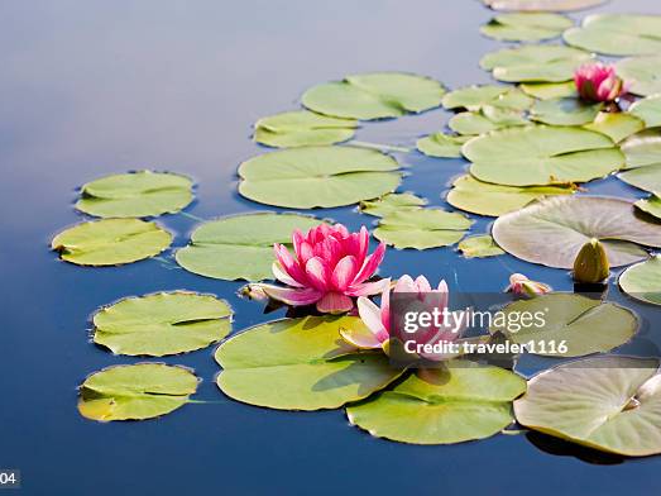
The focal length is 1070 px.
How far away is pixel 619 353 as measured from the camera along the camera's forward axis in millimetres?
3179

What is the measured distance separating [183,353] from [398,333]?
0.67 meters

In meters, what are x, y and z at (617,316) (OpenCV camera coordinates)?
(0.90, 0.22, 3.38)

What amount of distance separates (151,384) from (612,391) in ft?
4.29

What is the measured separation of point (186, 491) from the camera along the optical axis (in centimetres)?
274

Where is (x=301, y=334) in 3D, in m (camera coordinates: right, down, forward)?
(-0.09, 0.27, 3.31)

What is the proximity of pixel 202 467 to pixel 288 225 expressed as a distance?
1.39 meters

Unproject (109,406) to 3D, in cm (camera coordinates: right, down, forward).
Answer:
(-63, 45, 303)

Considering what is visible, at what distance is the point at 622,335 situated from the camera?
3.27 metres

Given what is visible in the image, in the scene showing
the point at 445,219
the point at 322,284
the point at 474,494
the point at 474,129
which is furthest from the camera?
the point at 474,129

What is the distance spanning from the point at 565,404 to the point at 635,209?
1.40 meters

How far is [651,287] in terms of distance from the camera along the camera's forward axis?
352 centimetres

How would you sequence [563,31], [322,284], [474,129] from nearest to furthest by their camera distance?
[322,284]
[474,129]
[563,31]

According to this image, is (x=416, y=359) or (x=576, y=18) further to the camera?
(x=576, y=18)

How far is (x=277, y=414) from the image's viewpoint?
299cm

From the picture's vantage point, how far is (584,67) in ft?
17.2

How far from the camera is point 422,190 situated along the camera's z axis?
4.41 m

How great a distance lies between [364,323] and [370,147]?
1.76m

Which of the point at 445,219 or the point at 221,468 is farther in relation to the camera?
the point at 445,219

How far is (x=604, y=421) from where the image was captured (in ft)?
9.33

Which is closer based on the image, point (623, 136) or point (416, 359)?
point (416, 359)

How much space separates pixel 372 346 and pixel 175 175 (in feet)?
5.76

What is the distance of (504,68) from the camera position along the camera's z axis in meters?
5.76
